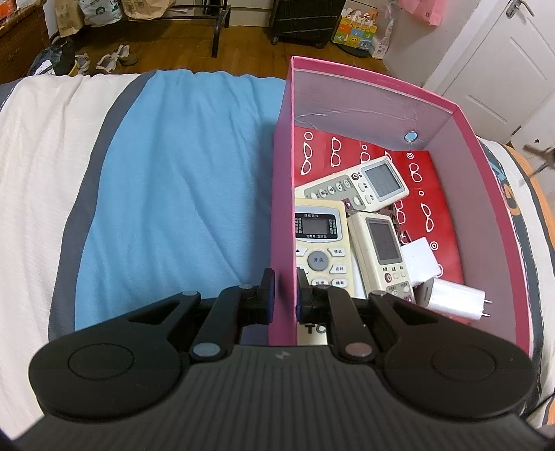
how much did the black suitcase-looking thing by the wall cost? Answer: can't tell from the photo
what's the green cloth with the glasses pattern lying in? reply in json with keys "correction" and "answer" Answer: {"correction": "the cloth with the glasses pattern is red, not green", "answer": "a pink box"}
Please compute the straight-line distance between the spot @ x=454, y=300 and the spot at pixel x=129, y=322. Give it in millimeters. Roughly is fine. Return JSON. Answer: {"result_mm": 221}
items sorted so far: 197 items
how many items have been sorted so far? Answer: 197 items have been sorted so far.
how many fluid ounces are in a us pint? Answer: 16 fluid ounces
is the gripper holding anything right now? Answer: it doesn't look like it's holding anything, though its tips are right by the pink wall of the box.
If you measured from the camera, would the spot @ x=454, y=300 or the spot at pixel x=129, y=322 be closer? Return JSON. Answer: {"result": "spot at pixel x=129, y=322"}
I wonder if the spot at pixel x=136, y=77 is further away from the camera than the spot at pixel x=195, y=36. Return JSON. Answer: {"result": false}
